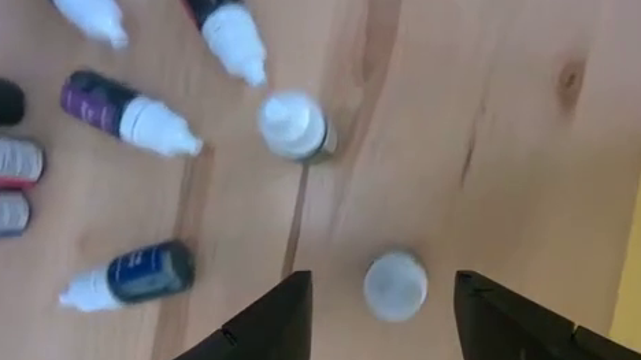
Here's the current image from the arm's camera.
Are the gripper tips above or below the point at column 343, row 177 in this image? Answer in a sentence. In the image, the gripper tips are below the point at column 343, row 177.
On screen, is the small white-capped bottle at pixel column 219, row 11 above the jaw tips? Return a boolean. True.
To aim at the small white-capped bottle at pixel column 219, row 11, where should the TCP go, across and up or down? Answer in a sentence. The move is 5.2 centimeters left and 6.8 centimeters up.
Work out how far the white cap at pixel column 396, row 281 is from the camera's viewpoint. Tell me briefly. Roughly 11.9 centimeters from the viewpoint.
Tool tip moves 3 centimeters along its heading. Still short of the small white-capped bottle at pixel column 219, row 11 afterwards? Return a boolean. true
